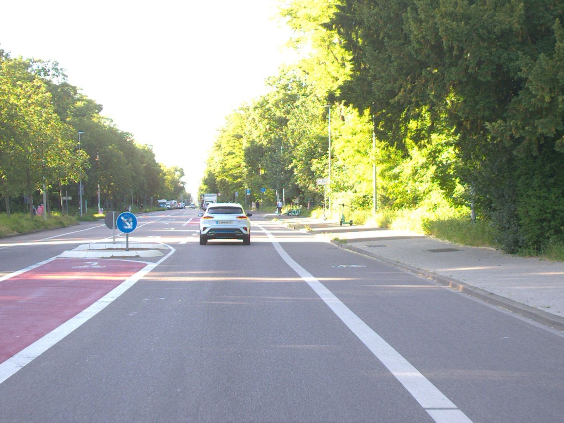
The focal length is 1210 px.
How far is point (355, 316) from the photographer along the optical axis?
51.5ft

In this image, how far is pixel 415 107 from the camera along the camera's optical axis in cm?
2836

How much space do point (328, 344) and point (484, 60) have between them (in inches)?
504

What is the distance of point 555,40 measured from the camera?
983 inches

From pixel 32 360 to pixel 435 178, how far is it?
37.7 m

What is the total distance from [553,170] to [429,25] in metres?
5.17

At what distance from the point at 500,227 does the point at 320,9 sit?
45757mm

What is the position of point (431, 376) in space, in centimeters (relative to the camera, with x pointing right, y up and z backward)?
(128, -141, -1037)

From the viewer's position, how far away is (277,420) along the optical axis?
8.31 m

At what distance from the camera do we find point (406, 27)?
2606 cm

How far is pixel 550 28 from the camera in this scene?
25.2 meters

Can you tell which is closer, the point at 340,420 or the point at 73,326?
the point at 340,420

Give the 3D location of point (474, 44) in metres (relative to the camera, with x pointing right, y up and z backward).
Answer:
(3.85, 3.30, -24.06)

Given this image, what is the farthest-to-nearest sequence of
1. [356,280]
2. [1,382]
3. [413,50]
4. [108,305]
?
[413,50]
[356,280]
[108,305]
[1,382]

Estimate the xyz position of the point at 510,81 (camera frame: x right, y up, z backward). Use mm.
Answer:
(4979, 2807, -26329)

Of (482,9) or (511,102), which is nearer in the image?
(482,9)

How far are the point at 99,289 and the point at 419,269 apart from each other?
7.98 m

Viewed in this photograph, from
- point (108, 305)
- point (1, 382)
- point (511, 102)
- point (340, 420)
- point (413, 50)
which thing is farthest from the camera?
point (511, 102)

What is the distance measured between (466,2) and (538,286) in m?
8.40

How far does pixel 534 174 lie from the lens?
2750 cm

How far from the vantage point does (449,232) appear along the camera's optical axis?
41305 mm

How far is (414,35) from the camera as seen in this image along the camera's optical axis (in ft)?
88.5

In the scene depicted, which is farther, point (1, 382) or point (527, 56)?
point (527, 56)
